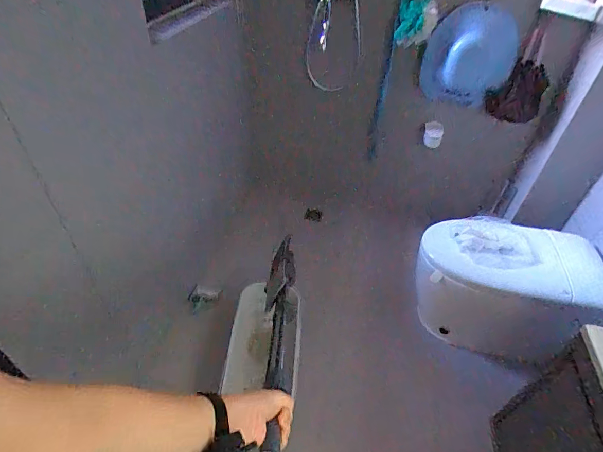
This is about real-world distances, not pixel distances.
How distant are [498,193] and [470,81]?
0.583 m

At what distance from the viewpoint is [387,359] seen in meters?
1.607

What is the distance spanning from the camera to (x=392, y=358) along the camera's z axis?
160.3 cm

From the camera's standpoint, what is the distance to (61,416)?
29.5 cm

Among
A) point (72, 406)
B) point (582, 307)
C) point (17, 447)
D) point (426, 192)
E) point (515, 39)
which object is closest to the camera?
point (17, 447)

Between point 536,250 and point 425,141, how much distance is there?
675 millimetres

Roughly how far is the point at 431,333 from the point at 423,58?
111.6cm

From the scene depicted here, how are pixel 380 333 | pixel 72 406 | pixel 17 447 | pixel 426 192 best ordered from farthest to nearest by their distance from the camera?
pixel 426 192 → pixel 380 333 → pixel 72 406 → pixel 17 447

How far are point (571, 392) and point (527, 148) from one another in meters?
1.200

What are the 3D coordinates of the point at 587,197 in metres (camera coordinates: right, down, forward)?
(1.195, -0.117, 1.493)

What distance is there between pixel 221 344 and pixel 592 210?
5.131 ft

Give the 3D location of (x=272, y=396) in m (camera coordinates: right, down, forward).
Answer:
(-0.041, 0.249, 0.538)

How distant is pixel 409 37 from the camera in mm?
1352

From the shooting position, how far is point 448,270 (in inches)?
53.60

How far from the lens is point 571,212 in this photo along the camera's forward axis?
1567mm

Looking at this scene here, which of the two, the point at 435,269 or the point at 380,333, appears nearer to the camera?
the point at 435,269

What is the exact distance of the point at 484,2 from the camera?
1.268 meters

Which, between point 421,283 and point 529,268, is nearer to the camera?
point 529,268

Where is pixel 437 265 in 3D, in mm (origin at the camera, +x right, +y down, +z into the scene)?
(530, 155, 1414)

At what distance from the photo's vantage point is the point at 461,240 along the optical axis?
133.6 centimetres

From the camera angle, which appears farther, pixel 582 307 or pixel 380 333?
pixel 380 333

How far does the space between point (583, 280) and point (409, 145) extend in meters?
0.899

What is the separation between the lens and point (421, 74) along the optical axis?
1477 mm
